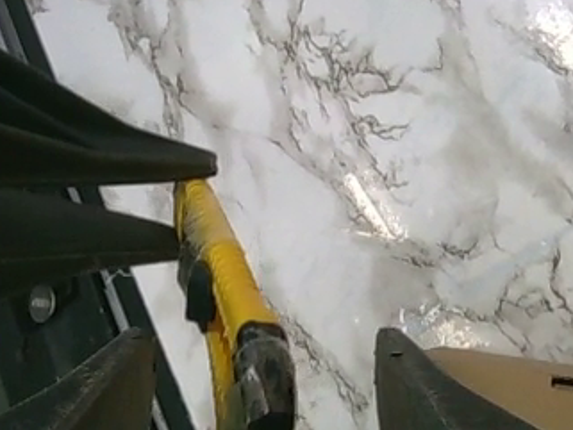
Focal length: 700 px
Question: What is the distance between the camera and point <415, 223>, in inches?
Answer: 14.9 inches.

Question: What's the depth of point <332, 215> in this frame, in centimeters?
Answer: 40.8 centimeters.

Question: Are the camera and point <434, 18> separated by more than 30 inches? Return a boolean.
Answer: False

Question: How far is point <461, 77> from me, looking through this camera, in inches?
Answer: 14.8 inches.

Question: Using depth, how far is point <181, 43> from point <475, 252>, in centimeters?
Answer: 26.3 centimeters.

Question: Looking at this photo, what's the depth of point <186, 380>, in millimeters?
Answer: 452 millimeters.

